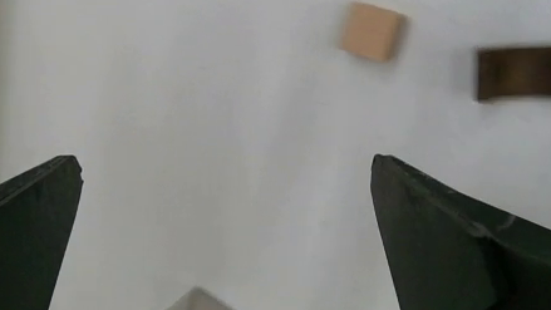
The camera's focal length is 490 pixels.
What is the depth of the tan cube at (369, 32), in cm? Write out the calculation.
Real size ~ 3.2 cm
Opposite edges: (345, 25), (397, 40)
Apparent size = sqrt((397 - 345)**2 + (40 - 25)**2) = 54 px
Distance from the camera = focal length * real size / apparent size = 490 * 3.2 / 54 = 29.0 cm
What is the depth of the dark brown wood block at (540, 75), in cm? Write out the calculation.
Real size ~ 2.8 cm
Opposite edges: (540, 47), (540, 96)
Apparent size = 96 - 47 = 49 px
Distance from the camera = focal length * real size / apparent size = 490 * 2.8 / 49 = 28.0 cm
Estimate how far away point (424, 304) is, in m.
0.108
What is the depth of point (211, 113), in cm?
39.3
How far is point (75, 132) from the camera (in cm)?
46.6
